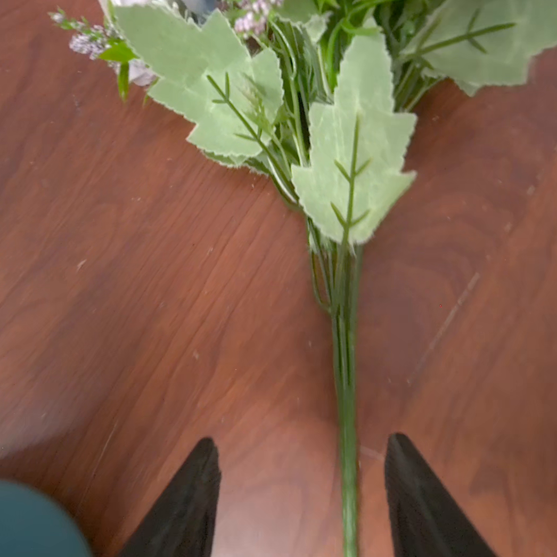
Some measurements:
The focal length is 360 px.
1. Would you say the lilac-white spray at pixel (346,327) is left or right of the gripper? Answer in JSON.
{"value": "right"}
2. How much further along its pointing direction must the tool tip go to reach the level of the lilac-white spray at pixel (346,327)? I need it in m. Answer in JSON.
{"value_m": 0.055}
